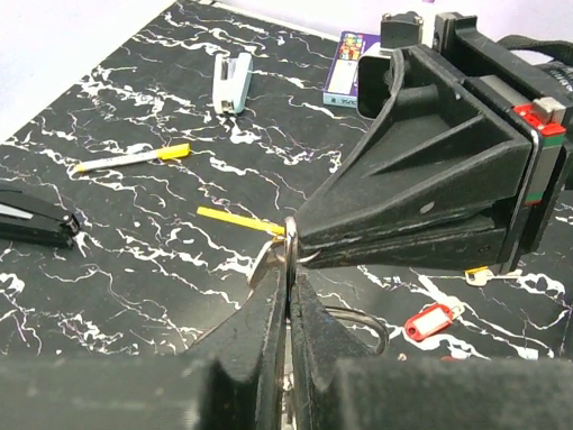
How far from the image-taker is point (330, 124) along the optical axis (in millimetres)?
575

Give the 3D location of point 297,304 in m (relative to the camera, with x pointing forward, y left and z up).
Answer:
(0.112, -0.003, -0.023)

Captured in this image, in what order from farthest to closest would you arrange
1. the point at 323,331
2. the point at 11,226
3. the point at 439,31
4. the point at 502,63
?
the point at 11,226 > the point at 439,31 > the point at 502,63 > the point at 323,331

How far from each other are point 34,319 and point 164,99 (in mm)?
336

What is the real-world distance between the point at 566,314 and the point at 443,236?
0.335 meters

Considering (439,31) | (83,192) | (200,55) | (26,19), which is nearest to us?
(439,31)

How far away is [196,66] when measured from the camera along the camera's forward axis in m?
0.662

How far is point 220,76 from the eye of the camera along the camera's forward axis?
603 millimetres

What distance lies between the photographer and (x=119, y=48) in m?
0.701

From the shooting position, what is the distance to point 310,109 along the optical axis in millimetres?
594

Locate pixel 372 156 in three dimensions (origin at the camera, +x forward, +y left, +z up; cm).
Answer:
(17.4, -3.4, 2.3)

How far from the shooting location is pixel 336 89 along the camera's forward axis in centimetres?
58.7

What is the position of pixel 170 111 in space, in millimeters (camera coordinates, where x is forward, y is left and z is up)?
(608, 159, 142)

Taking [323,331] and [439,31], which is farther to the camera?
[439,31]

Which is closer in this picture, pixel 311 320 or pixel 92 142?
pixel 311 320

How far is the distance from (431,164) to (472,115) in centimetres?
2.4

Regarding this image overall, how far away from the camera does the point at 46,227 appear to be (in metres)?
0.474

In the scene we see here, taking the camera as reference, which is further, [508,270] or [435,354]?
[435,354]

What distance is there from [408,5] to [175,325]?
53.2 centimetres

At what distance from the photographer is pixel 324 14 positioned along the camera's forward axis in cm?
71.5

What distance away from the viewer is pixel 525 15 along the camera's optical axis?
55.4 cm

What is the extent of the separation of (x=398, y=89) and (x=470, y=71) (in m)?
0.033
